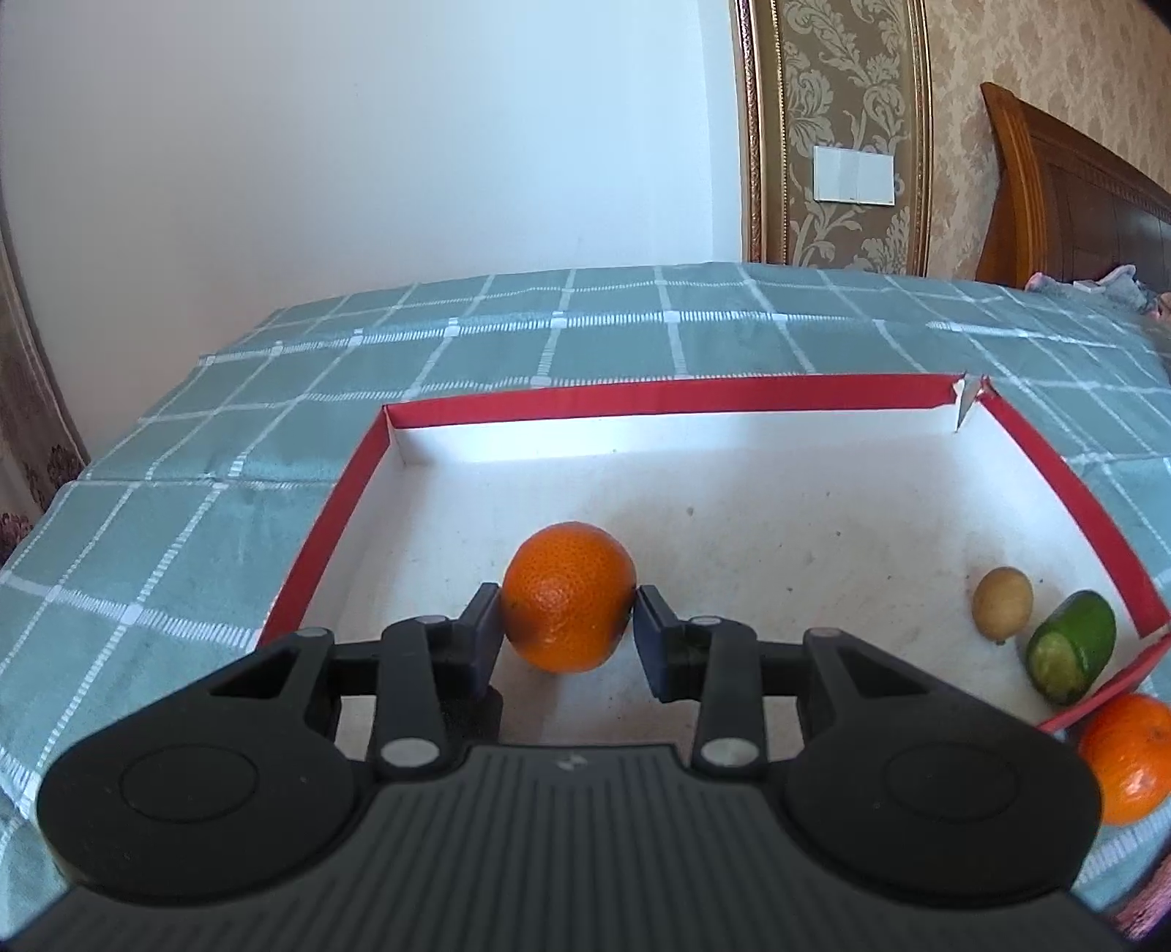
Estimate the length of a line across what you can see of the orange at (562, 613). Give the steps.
Physical size ≈ 4.1 cm
Edges: (550, 673), (581, 523)
Size in pixels = √((581 − 550)² + (673 − 523)²) = 153 px
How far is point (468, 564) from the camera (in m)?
0.208
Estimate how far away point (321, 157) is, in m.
0.626
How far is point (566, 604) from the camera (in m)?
0.131
